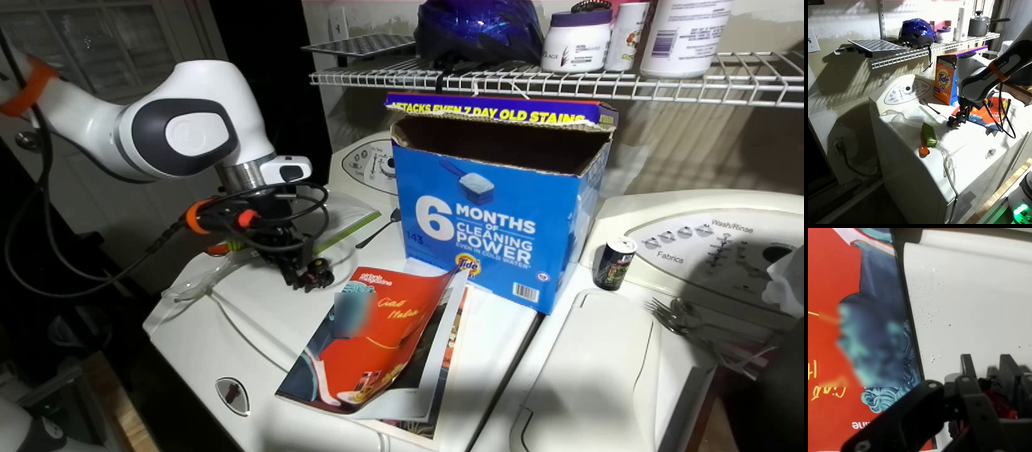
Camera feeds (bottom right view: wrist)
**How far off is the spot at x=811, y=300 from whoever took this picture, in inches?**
The camera is 9.4 in from the spot at x=811, y=300.

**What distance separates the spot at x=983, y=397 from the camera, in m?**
Depth: 0.100 m.

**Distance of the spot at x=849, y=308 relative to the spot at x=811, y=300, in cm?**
About 3.8 cm, straight-line.

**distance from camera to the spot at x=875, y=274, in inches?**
The spot at x=875, y=274 sits about 8.5 in away.

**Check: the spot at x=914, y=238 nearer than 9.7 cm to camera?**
No.

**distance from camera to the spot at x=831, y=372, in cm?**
Somewhere near 25.5 cm.

